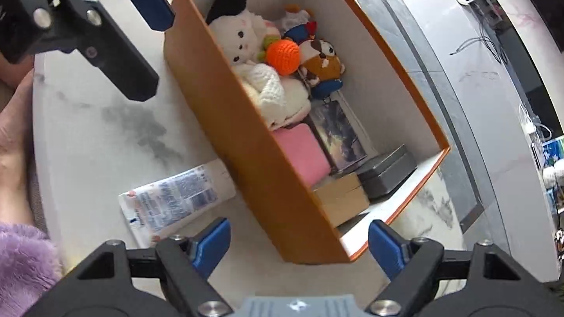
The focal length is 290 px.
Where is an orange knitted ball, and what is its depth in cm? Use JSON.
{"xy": [282, 51], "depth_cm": 32.0}
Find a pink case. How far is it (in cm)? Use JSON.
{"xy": [300, 153], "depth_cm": 35.1}
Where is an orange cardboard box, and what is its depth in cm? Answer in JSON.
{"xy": [265, 160], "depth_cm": 24.7}
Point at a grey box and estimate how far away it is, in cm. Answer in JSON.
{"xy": [387, 171], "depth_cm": 33.4}
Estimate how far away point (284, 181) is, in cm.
23.9
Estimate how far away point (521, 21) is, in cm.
121.8
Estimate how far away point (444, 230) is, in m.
0.476
